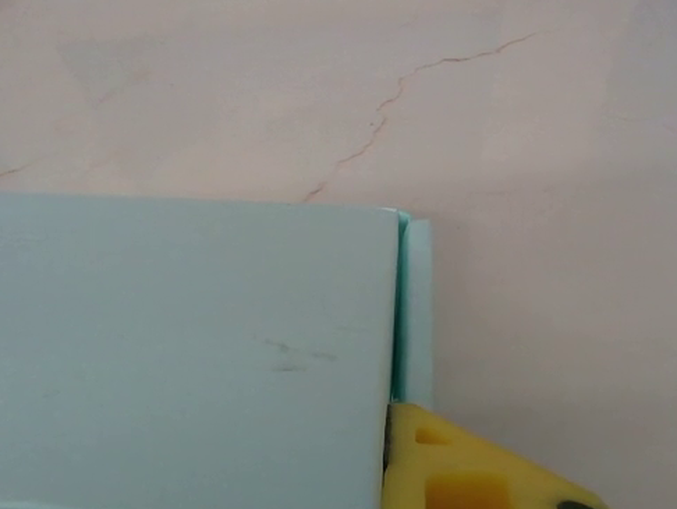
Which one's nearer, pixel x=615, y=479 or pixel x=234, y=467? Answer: pixel x=234, y=467
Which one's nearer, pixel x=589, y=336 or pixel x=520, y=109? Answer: pixel x=589, y=336
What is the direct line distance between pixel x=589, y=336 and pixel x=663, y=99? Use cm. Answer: 12.3 centimeters
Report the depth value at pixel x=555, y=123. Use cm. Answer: 21.6 centimeters
